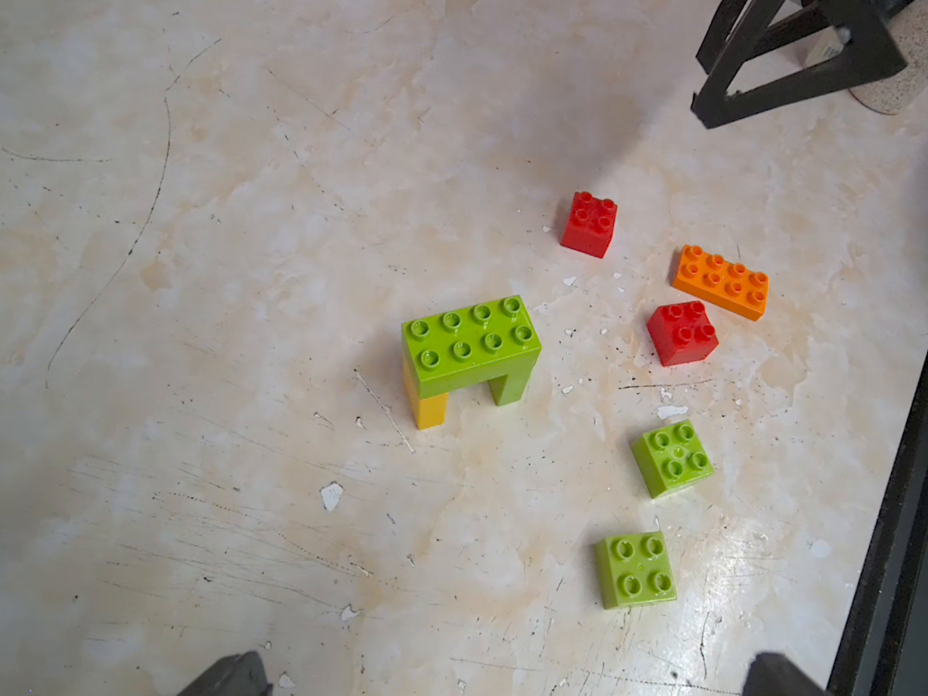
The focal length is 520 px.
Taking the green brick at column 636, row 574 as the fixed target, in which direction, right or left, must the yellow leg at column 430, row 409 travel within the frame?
right
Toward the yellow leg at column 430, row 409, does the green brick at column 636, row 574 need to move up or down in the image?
up
